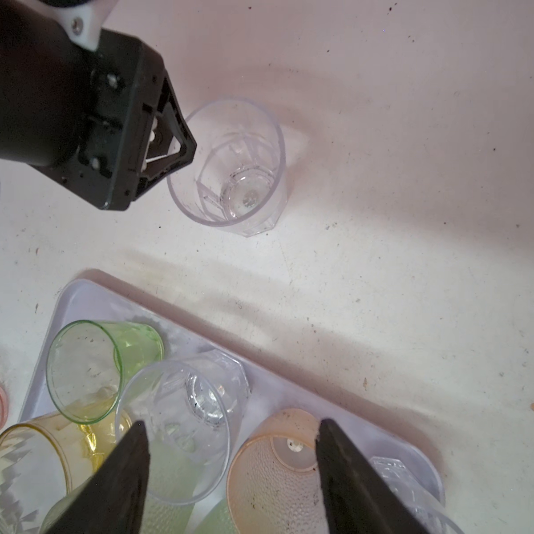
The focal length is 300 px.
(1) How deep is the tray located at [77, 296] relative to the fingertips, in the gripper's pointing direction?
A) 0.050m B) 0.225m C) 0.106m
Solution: B
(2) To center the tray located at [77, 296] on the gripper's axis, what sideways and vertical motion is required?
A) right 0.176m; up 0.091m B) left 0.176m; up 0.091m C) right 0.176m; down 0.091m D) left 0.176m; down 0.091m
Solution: D
